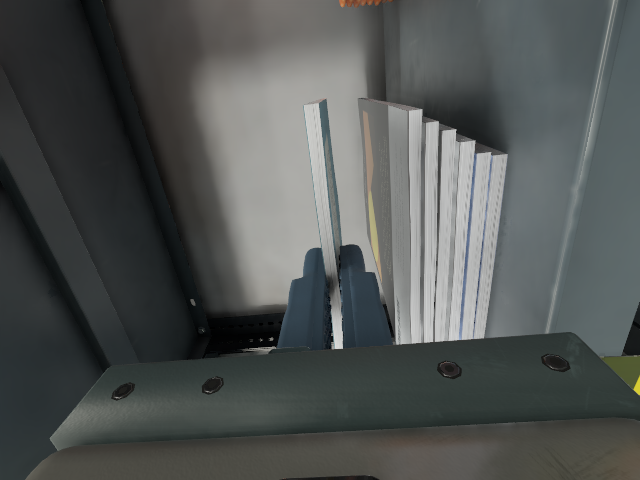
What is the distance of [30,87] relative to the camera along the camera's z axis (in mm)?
324

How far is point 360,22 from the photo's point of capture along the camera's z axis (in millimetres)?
415

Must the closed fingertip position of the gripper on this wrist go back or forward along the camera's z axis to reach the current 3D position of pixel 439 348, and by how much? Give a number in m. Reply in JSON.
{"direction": "back", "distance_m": 0.092}

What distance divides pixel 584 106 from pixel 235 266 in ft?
1.751

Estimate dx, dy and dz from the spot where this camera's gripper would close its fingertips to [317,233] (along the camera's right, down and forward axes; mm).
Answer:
(-12, -23, 375)

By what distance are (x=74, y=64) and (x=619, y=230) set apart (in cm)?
52.6

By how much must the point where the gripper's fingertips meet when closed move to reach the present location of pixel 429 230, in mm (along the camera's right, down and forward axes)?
(50, -17, 4)

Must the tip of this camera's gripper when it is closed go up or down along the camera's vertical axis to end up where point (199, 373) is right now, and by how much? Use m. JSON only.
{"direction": "down", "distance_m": 0.019}

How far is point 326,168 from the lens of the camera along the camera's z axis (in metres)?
0.124

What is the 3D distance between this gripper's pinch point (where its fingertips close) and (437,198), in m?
0.062

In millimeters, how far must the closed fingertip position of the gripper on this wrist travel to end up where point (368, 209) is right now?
277

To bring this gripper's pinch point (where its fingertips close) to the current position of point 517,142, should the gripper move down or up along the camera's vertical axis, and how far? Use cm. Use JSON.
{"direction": "up", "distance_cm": 5.3}

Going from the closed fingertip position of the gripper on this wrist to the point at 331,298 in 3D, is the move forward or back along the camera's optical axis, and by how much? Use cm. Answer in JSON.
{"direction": "back", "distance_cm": 2.3}

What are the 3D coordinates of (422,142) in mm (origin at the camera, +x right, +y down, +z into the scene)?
(49, -47, 153)

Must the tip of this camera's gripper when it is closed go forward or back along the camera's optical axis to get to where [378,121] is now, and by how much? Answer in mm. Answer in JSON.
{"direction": "forward", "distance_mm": 90}

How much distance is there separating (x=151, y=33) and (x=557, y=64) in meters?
0.493

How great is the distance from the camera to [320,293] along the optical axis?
121 mm

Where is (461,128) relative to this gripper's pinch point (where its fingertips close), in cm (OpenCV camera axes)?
(7.7, -7.8, 2.7)

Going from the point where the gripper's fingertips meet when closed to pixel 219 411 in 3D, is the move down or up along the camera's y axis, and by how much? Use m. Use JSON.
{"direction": "down", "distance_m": 0.022}

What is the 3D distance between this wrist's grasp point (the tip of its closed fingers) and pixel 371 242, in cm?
28.3
